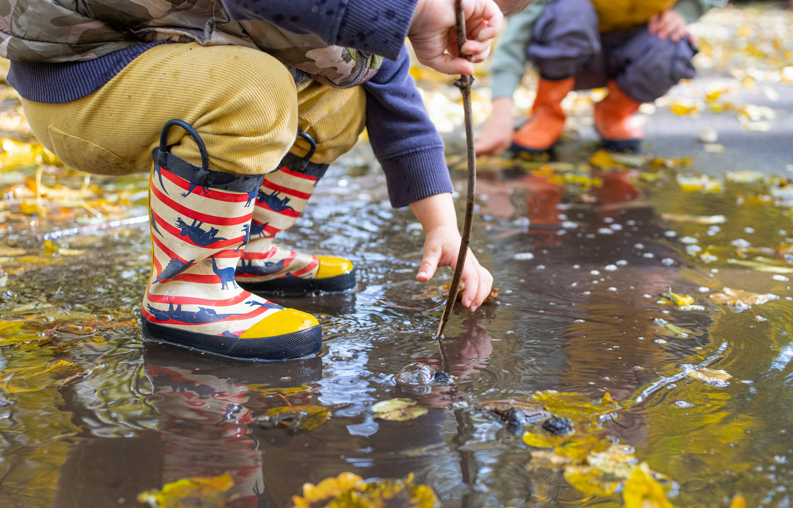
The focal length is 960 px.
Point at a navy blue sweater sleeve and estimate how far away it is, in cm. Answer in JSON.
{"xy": [404, 135], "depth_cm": 109.7}
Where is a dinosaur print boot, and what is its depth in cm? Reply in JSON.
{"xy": [210, 265], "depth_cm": 98.1}
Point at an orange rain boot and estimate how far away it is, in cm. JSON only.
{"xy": [543, 118], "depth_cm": 202.5}
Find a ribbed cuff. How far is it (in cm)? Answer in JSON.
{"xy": [416, 176], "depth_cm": 108.4}
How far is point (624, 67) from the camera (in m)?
2.002
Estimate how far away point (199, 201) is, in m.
0.942
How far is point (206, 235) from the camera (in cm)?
95.7
